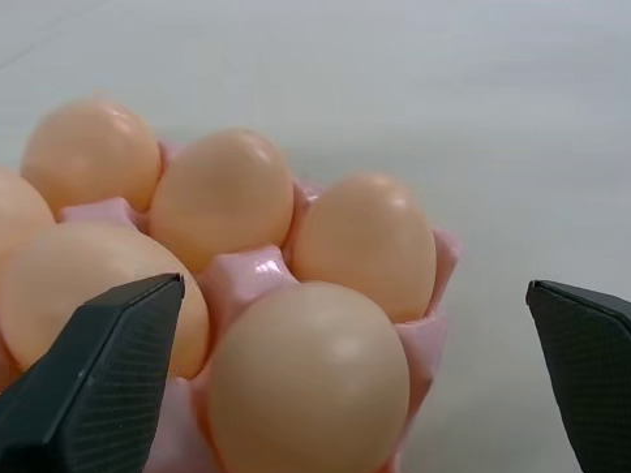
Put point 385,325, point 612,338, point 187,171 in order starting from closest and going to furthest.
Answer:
1. point 612,338
2. point 385,325
3. point 187,171

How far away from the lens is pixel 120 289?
89 millimetres

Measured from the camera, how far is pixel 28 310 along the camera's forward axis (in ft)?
0.337

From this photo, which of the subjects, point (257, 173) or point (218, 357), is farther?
point (257, 173)

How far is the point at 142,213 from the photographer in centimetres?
15.4

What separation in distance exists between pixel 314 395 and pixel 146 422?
28mm

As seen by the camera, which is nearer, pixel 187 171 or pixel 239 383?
pixel 239 383

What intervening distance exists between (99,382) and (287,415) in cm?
3.4

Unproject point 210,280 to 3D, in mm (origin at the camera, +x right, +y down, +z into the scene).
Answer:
(-26, 11, 128)

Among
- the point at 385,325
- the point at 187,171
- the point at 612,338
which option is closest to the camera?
the point at 612,338

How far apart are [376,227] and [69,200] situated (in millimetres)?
88

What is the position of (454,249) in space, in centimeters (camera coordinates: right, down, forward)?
(3.9, 0.4, 14.4)

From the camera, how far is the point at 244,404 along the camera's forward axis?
0.090m

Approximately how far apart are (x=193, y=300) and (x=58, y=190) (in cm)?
6.7

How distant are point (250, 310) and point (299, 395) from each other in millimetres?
26

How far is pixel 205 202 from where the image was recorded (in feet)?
0.464

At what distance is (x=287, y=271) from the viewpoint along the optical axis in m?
0.136

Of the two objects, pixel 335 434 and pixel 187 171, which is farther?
pixel 187 171

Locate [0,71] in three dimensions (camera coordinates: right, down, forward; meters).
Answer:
(-0.180, -0.095, 0.297)

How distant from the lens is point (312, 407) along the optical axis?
3.42 inches

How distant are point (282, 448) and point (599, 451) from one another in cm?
5.0

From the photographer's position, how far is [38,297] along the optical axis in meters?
0.104

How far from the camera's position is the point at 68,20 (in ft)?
1.186
